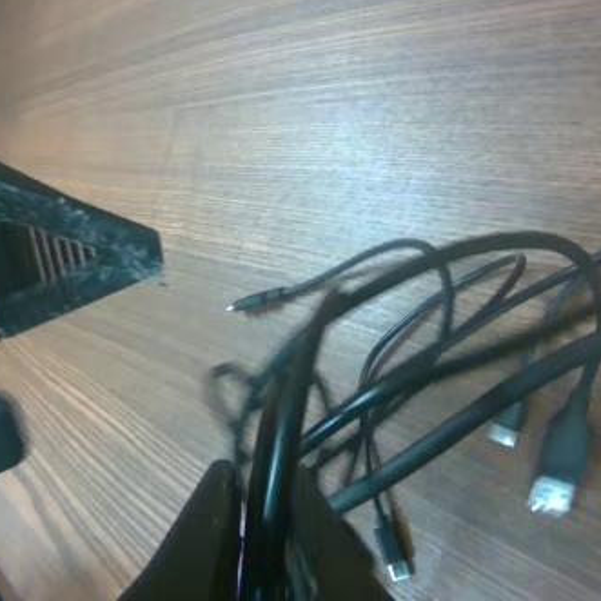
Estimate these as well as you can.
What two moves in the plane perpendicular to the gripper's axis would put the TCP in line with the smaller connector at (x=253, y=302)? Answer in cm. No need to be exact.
Left: 1 cm and down: 9 cm.
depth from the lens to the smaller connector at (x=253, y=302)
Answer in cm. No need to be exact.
35 cm.
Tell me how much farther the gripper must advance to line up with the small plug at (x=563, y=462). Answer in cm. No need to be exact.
10 cm.
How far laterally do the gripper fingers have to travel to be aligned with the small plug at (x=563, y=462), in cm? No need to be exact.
Right: 11 cm.
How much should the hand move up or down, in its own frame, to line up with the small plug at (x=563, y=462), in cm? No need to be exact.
Down: 9 cm.
